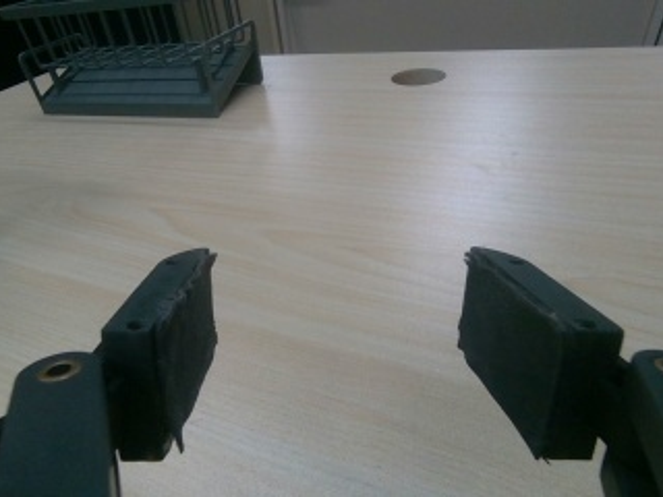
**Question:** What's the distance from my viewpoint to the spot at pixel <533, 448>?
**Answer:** Its depth is about 7.9 cm.

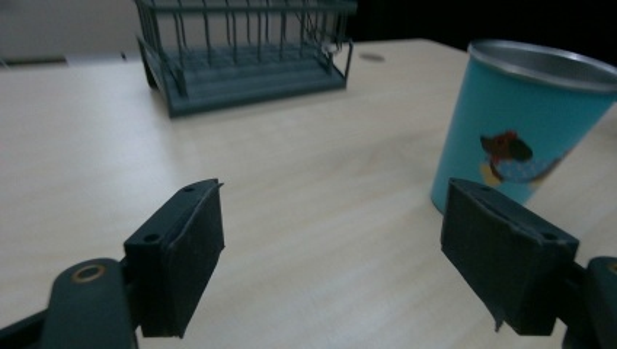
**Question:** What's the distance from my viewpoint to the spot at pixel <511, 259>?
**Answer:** Its depth is about 7.0 cm.

